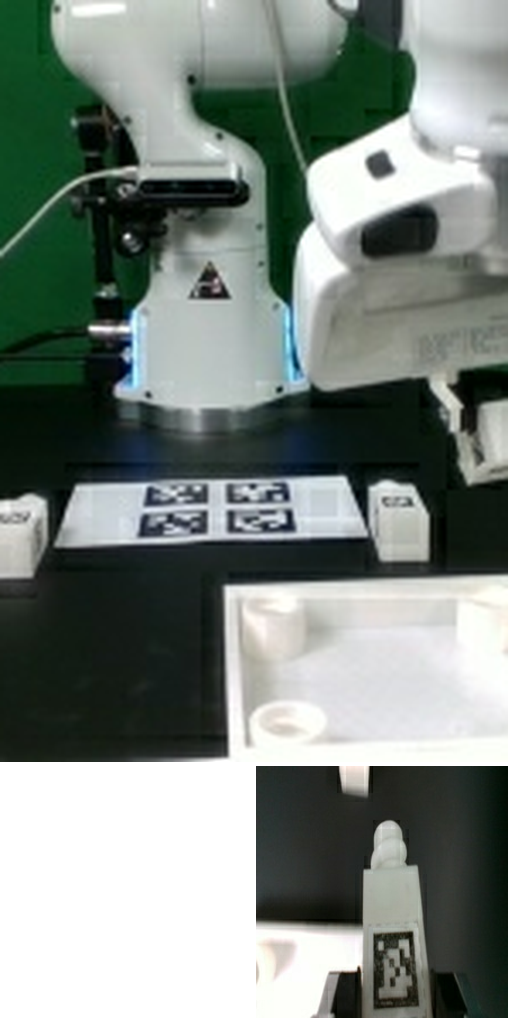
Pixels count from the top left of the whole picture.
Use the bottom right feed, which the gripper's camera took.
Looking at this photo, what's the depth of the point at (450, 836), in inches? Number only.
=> 9
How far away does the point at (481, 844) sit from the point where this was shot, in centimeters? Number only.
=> 22
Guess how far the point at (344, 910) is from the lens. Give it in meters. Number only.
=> 0.20
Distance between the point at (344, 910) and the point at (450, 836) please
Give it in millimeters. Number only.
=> 137
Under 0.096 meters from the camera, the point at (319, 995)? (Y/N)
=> N
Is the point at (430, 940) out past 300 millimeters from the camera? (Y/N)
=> N
